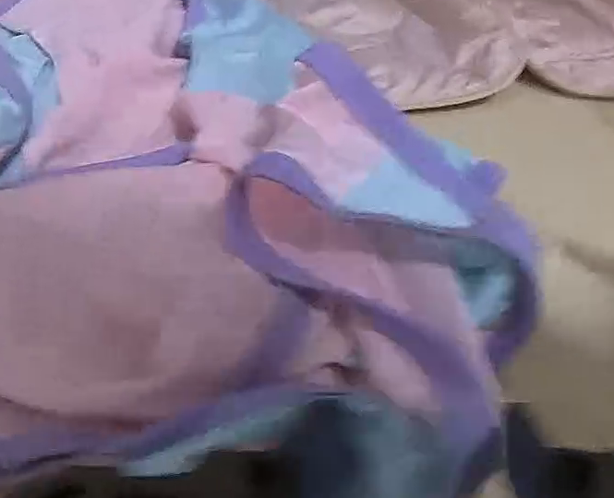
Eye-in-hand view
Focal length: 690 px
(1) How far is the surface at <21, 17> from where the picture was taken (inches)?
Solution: 14.9in.
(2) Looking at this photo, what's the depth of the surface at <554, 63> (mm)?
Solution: 378mm.
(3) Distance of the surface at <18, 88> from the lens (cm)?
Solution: 30.0cm.
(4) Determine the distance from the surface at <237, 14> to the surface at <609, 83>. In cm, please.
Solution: 22.3cm.
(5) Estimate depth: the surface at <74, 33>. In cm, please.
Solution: 36.2cm.
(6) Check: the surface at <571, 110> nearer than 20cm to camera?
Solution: Nope.
